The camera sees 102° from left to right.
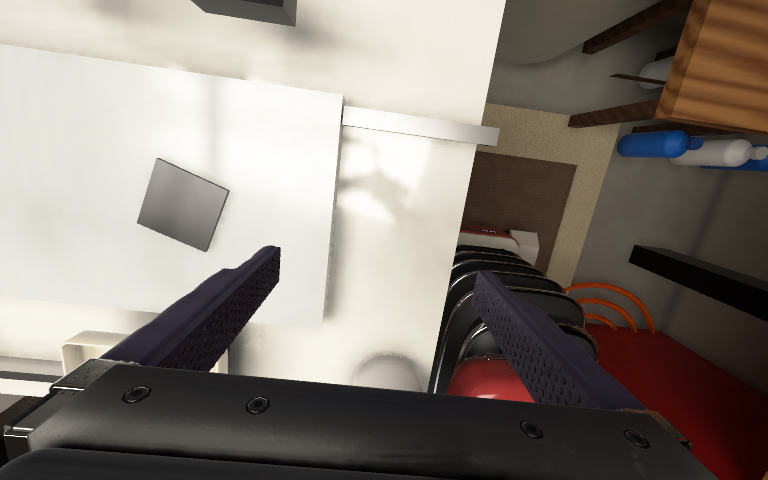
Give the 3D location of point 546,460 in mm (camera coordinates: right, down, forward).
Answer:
(32, 43, 61)

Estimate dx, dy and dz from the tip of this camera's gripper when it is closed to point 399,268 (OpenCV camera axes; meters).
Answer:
(0.026, 0.019, 0.261)

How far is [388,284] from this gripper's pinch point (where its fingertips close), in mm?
271

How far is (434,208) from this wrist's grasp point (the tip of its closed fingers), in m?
0.259

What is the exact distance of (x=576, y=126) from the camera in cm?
114.5

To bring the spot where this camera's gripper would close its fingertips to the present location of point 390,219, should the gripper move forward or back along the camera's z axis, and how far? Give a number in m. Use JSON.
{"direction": "forward", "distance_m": 0.241}

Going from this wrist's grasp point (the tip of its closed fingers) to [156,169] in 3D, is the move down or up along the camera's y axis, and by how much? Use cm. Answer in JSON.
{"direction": "up", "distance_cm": 10.8}

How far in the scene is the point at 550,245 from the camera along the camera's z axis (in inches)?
51.64

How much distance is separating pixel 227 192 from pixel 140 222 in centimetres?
11.8

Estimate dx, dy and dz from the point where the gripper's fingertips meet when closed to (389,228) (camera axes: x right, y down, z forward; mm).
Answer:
(11, -40, 244)

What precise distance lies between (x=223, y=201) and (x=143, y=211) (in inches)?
3.95

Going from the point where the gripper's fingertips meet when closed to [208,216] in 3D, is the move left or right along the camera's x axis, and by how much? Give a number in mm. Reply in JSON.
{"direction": "left", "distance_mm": 217}

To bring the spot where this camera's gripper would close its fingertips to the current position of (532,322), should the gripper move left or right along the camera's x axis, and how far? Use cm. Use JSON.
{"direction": "right", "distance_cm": 7.0}

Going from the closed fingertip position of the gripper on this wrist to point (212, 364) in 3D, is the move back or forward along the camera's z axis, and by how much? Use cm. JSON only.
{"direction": "back", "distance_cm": 8.7}

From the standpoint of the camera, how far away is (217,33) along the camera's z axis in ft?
1.248

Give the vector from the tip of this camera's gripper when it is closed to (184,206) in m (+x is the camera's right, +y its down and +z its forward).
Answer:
(-0.244, -0.065, 0.182)

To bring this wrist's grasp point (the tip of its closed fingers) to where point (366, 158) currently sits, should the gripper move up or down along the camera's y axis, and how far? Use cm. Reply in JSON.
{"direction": "up", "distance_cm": 13.4}

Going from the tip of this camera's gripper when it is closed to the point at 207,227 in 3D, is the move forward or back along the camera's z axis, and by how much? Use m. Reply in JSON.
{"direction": "forward", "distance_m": 0.190}

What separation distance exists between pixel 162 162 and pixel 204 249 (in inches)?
4.48

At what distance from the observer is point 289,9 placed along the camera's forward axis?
0.262m
